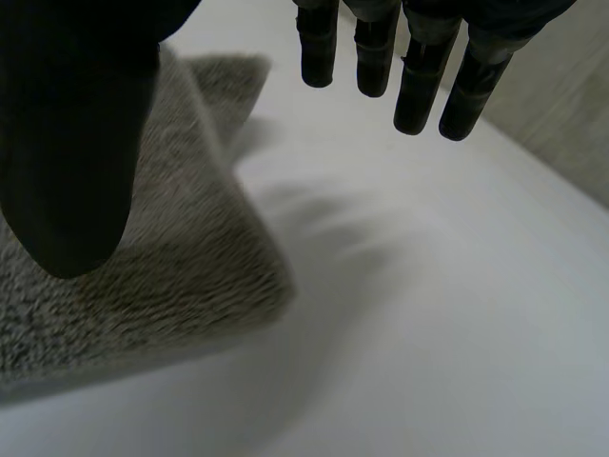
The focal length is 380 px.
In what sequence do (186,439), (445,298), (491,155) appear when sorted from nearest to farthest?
(186,439), (445,298), (491,155)

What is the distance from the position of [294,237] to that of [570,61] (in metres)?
0.460

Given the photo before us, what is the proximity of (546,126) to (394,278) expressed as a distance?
0.373 metres

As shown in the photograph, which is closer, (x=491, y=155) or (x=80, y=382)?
(x=80, y=382)

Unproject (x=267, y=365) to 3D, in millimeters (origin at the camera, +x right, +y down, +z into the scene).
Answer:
(-25, 106, 284)

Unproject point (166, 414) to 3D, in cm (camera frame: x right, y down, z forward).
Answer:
(-9.0, 12.7, 24.9)

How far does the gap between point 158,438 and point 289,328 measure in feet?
0.387

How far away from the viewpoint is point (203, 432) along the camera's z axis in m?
0.249

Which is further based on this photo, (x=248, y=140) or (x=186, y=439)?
(x=248, y=140)

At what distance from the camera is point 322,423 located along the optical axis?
270mm

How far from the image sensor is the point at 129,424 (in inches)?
9.50

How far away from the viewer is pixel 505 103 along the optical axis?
1.864 feet

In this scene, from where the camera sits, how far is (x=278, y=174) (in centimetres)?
39.7

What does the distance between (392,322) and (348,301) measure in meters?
0.042

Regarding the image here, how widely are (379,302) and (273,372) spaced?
0.376 feet

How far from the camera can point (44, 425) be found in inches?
9.08

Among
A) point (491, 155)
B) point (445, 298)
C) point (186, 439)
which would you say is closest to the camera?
point (186, 439)

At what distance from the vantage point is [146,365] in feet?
0.862

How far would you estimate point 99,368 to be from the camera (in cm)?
25.2

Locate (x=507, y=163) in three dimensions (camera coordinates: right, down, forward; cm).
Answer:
(28.0, -8.4, 50.5)

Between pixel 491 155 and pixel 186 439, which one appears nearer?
pixel 186 439

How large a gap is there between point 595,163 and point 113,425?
0.619 metres

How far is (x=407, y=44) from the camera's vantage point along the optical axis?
66.4cm
